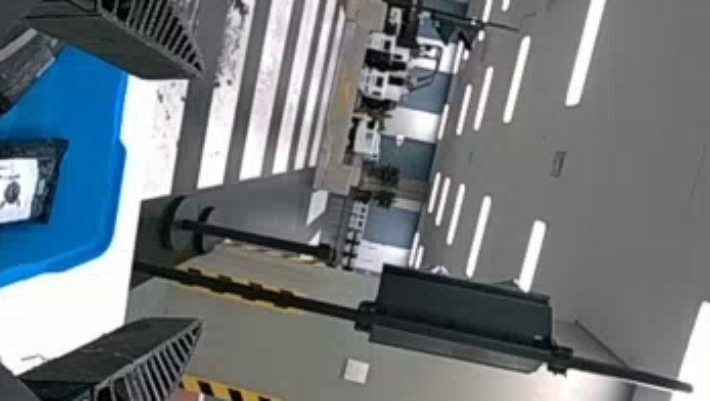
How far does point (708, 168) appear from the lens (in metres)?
2.204

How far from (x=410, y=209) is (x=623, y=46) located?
7.857m

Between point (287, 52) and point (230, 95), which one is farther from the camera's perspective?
point (287, 52)

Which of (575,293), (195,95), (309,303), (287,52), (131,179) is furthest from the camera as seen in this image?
(287,52)

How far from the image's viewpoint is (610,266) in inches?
115.40

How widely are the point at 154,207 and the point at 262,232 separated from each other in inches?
89.05

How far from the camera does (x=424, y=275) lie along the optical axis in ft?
5.955

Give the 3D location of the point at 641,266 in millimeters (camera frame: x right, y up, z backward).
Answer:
(1699, -396, -2579)

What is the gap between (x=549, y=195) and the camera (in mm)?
4308

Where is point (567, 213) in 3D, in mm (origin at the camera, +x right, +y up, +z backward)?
(1847, -116, -3799)

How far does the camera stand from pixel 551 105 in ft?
15.771

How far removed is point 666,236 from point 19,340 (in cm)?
285.4

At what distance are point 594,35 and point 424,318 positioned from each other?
11.921 feet

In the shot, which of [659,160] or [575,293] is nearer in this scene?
[659,160]

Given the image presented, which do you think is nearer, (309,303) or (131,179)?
(131,179)

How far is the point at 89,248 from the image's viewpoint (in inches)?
18.11

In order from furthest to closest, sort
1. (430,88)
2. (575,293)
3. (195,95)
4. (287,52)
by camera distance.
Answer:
(430,88) > (287,52) > (575,293) > (195,95)

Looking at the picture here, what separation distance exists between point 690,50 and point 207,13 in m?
2.789

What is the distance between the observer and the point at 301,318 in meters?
2.523

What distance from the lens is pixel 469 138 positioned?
28.626ft

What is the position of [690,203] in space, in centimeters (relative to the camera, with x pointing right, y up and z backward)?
(176.7, -1.7, -227.9)

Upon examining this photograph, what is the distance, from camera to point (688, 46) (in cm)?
262.7

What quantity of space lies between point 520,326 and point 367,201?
943.6 centimetres
